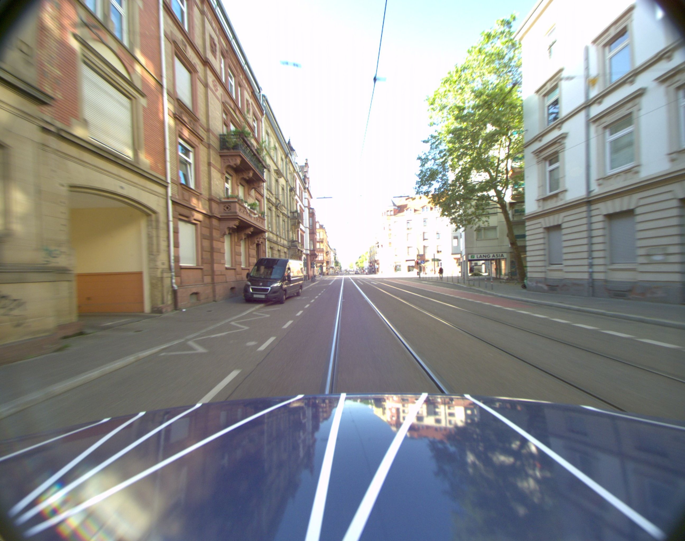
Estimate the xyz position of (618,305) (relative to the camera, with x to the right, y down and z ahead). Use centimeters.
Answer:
(1033, 122, 903)

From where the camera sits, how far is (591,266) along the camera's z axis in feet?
34.6

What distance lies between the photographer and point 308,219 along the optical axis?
44.6 meters

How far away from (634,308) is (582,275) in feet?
10.4

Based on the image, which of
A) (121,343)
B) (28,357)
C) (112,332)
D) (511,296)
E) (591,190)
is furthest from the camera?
(511,296)

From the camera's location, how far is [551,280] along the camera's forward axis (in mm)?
12791

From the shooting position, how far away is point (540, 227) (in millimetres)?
13174

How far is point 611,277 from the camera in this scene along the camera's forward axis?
10.1m

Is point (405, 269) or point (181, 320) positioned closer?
point (181, 320)

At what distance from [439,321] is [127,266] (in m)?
11.5

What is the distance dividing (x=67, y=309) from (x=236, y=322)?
4.15 m

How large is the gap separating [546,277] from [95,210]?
20854 millimetres

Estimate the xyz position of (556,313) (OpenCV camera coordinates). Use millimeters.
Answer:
(7611, 1435, 8612)

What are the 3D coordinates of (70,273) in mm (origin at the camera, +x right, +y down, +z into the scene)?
(-7006, 19, 6174)

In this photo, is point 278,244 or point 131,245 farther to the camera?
point 278,244

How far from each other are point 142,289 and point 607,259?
61.4ft

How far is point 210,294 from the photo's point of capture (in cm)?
1229

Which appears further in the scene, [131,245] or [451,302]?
[451,302]

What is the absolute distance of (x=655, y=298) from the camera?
8.48m

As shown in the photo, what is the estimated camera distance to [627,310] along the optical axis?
8.14 meters

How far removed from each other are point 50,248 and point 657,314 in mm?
16949

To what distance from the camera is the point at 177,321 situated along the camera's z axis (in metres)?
8.75

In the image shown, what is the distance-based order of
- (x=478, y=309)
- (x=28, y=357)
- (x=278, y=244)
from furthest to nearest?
(x=278, y=244)
(x=478, y=309)
(x=28, y=357)
